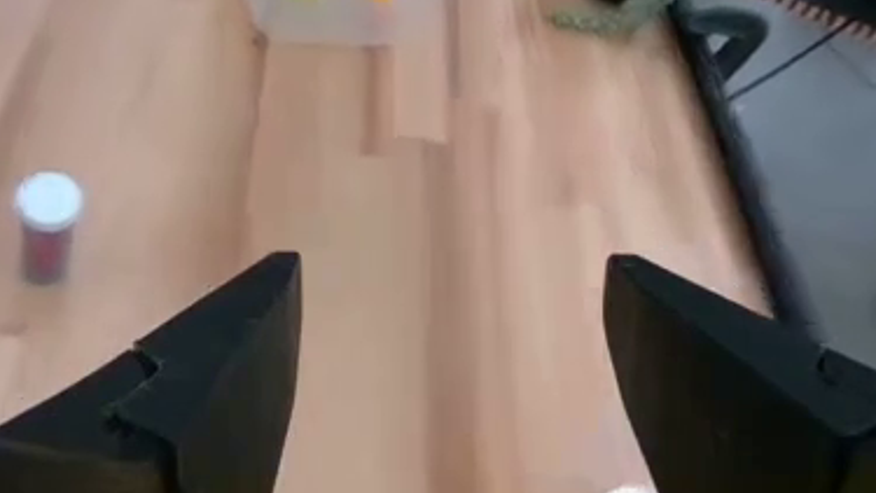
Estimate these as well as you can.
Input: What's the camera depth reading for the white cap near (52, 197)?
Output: Approx. 32.6cm
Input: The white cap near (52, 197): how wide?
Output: Approx. 2.7cm
